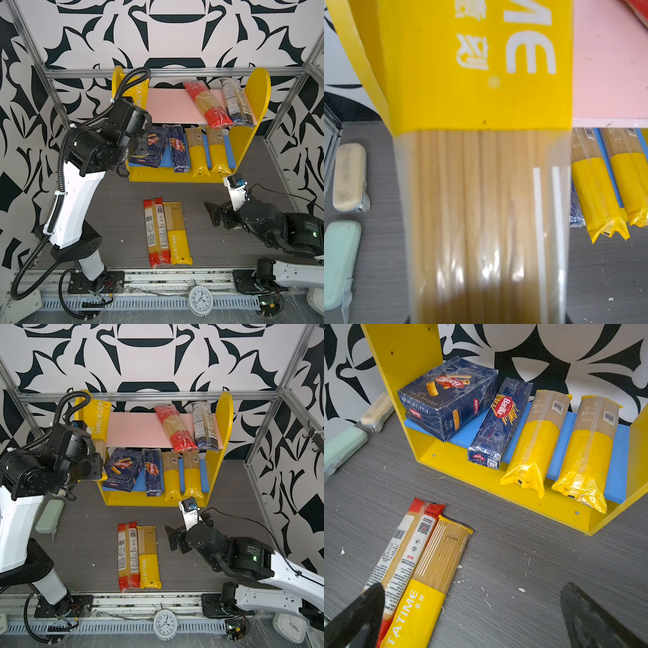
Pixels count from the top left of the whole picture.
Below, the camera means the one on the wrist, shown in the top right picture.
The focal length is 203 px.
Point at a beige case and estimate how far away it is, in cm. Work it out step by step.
Location: (349, 176)
Opposite edges: (347, 143), (351, 211)
Size in the image = sqrt((351 - 347)^2 + (211 - 143)^2) = 68 px
Physical size ≈ 18.0 cm
Distance = focal length * physical size / size in the image = 203 * 18.0 / 68 = 53.7 cm
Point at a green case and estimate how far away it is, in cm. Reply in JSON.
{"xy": [331, 265], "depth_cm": 44.7}
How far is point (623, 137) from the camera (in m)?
0.463
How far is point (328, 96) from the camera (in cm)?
59.6
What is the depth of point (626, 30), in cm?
23.8
